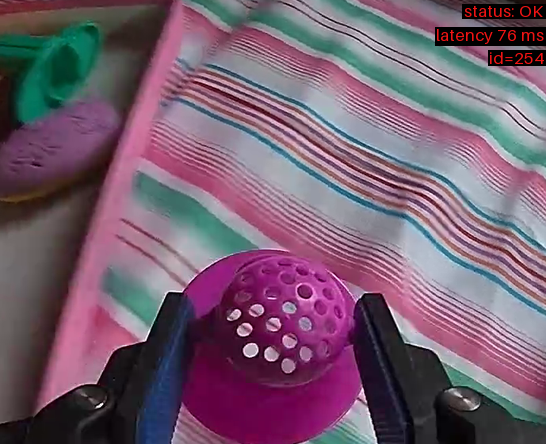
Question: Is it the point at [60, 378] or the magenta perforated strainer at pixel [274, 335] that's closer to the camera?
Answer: the magenta perforated strainer at pixel [274, 335]

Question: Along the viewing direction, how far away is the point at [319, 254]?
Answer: 21.1 cm

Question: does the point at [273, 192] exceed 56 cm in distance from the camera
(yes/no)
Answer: no

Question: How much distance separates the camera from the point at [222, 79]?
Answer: 26.1 cm

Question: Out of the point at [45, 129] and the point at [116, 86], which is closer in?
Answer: the point at [45, 129]

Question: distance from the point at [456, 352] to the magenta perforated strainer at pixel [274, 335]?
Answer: 12.4 cm

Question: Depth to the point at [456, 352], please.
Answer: 18.9 cm

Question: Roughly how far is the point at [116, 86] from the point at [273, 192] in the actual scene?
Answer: 11.3 cm

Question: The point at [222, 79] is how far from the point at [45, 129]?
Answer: 10.2 cm

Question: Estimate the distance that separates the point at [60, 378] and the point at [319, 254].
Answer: 11.8 cm

